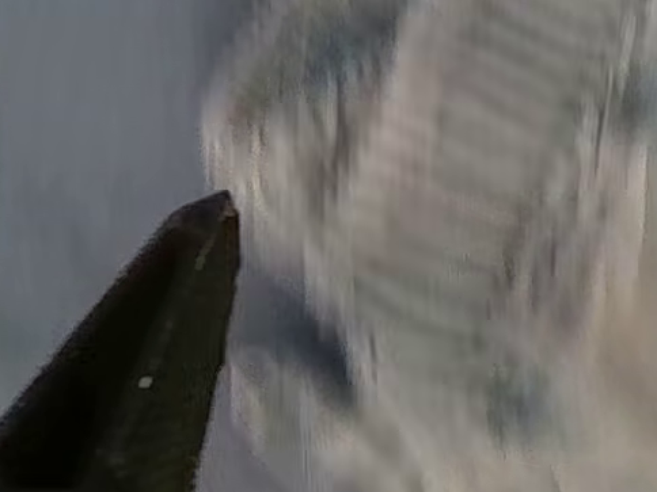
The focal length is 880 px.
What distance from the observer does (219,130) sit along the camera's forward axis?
196 mm

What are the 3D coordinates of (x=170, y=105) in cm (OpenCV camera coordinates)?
(-3.4, -3.1, 19.7)

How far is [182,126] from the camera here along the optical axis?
0.654 feet

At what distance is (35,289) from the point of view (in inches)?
8.49

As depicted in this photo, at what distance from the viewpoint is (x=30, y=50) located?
19.1cm

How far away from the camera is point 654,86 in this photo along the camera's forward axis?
15.3 cm

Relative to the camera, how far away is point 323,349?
0.225 meters

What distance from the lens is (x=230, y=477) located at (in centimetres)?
24.5

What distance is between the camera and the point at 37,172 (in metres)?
0.203

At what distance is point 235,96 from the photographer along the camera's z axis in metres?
0.191
